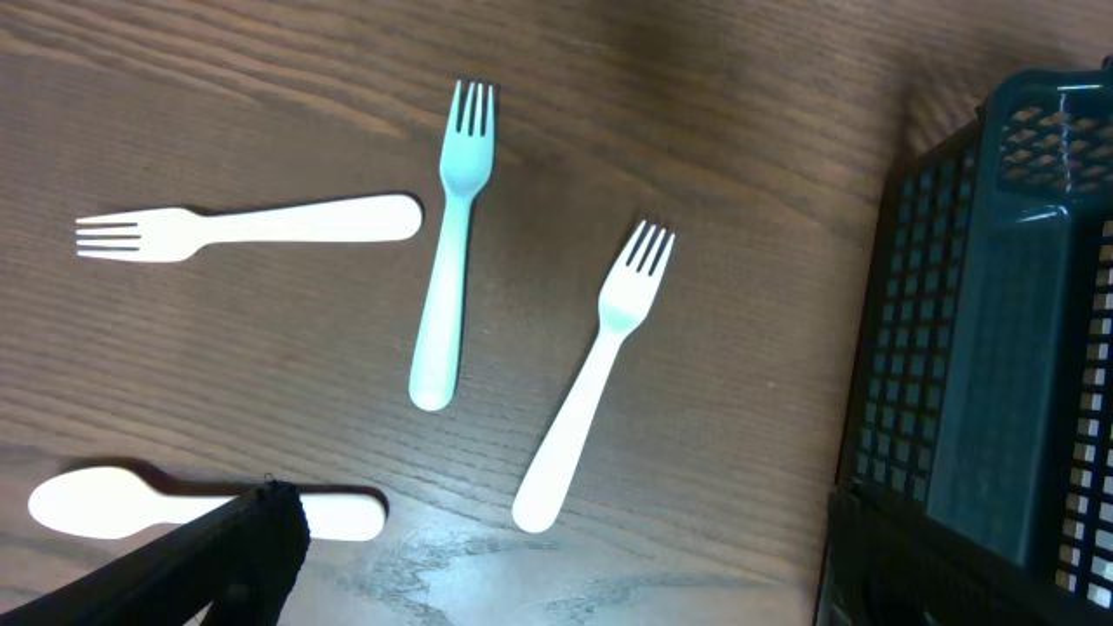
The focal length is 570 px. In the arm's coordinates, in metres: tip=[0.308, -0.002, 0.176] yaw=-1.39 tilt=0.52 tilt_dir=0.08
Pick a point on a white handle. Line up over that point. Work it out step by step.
White handle: at (539, 501)
Where the gripper would land: (537, 403)
Offset right in the picture ~ 0.002 m
Offset up in the picture ~ -0.048 m
Picture right, in the arm's axes = (cos(yaw), sin(yaw)) = (cos(-1.39), sin(-1.39)) = (0.180, -0.984)
Picture up, in the arm's axes = (-sin(yaw), cos(yaw)) = (0.984, 0.180)
Move = offset right * picture right + offset up * picture up = 0.002 * (0.180, -0.984) + (-0.048) * (0.984, 0.180) = (-0.047, -0.011) m
Target = tip + move = (0.308, -0.002) + (-0.047, -0.011) = (0.261, -0.013) m
Distance to move = sqrt((-0.047)**2 + (-0.011)**2) = 0.048 m
Already lined up (within 0.02 m)? 0.048 >= 0.02, so no
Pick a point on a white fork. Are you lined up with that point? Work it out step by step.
White fork: at (164, 233)
Where the gripper would land: (537, 403)
Offset right in the picture ~ -0.184 m
Offset up in the picture ~ 0.081 m
Picture right, in the arm's axes = (cos(yaw), sin(yaw)) = (cos(-1.39), sin(-1.39)) = (0.180, -0.984)
Picture up, in the arm's axes = (-sin(yaw), cos(yaw)) = (0.984, 0.180)
Move = offset right * picture right + offset up * picture up = -0.184 * (0.180, -0.984) + 0.081 * (0.984, 0.180) = (0.047, 0.196) m
Target = tip + move = (0.308, -0.002) + (0.047, 0.196) = (0.355, 0.194) m
Distance to move = sqrt(0.047**2 + 0.196**2) = 0.202 m
Lined up (within 0.02 m)? 0.202 >= 0.02, so no
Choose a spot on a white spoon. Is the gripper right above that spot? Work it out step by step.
White spoon: at (94, 503)
Where the gripper would land: (537, 403)
Offset right in the picture ~ -0.210 m
Offset up in the picture ~ -0.049 m
Picture right, in the arm's axes = (cos(yaw), sin(yaw)) = (cos(-1.39), sin(-1.39)) = (0.180, -0.984)
Picture up, in the arm's axes = (-sin(yaw), cos(yaw)) = (0.984, 0.180)
Move = offset right * picture right + offset up * picture up = -0.210 * (0.180, -0.984) + (-0.049) * (0.984, 0.180) = (-0.086, 0.198) m
Target = tip + move = (0.308, -0.002) + (-0.086, 0.198) = (0.222, 0.196) m
Distance to move = sqrt((-0.086)**2 + 0.198**2) = 0.216 m
Lined up (within 0.02 m)? 0.216 >= 0.02, so no
